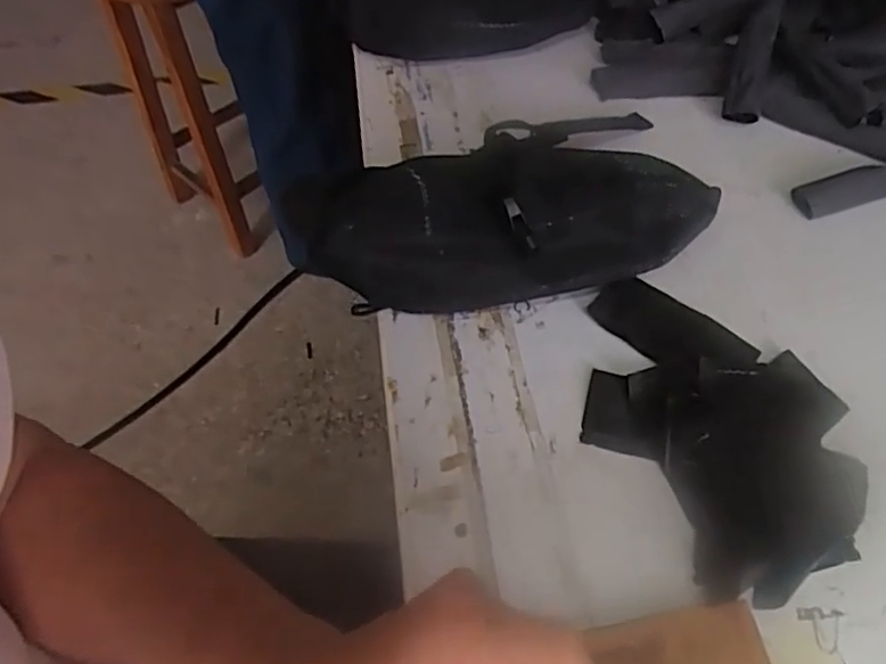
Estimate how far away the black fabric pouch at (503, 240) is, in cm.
47.9
